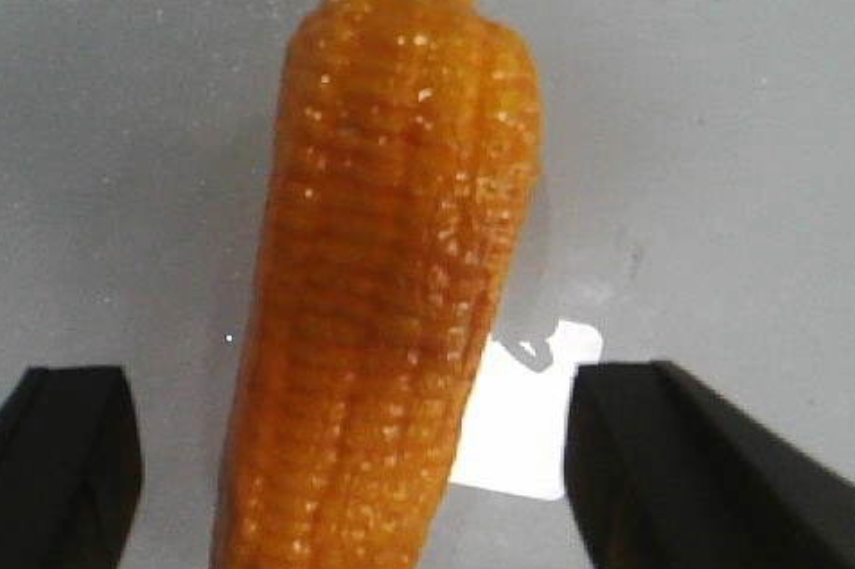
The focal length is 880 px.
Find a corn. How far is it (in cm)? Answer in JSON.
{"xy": [405, 164], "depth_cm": 13.6}
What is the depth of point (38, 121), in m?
0.18
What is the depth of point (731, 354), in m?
0.18
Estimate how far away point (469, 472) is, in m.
0.19
